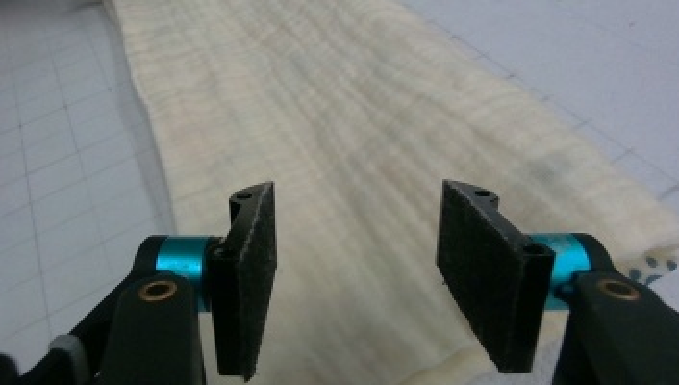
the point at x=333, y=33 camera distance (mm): 231
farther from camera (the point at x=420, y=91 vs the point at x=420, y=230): point at x=420, y=91
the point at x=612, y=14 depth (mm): 221
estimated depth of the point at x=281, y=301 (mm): 137
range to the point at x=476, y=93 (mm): 192
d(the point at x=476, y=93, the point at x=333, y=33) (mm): 86
